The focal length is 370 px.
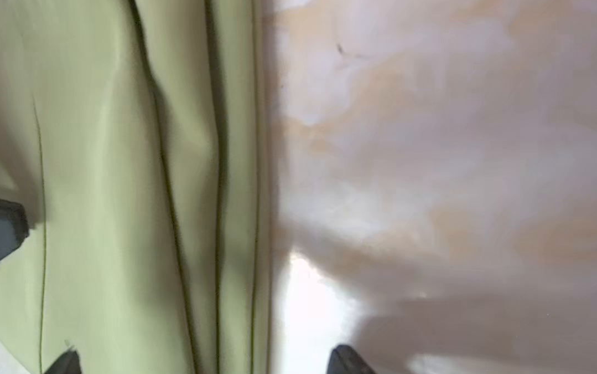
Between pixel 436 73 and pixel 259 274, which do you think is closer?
pixel 436 73

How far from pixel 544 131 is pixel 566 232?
0.018 metres

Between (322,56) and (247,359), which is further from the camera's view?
(247,359)

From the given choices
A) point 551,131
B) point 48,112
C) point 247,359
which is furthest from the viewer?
point 48,112

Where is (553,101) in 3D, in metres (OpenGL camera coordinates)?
(0.043, 0.015, -0.078)

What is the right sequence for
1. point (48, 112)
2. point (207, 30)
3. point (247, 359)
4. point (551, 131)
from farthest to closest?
point (48, 112) → point (247, 359) → point (207, 30) → point (551, 131)

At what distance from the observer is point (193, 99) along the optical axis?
10.0cm

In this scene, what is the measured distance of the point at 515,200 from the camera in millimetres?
84

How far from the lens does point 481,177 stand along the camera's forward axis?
3.40 inches

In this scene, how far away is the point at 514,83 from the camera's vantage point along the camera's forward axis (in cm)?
8.0

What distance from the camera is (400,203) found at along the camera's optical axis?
3.74 inches

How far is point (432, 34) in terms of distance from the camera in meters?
0.084

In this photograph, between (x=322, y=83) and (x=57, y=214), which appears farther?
(x=57, y=214)

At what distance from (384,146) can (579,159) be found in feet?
0.107

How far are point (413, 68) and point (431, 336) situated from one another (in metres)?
0.057

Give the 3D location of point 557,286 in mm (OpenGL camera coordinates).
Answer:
(46, -17, -84)

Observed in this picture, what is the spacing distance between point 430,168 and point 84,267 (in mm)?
140

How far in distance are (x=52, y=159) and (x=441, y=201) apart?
15.6cm

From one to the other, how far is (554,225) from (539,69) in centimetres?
2.7

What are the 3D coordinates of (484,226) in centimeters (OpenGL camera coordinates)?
(3.6, -0.7, -8.8)

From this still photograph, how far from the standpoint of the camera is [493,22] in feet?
0.260

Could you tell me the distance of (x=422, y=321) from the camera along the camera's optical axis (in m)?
0.099

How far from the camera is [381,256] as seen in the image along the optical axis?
10.0 cm
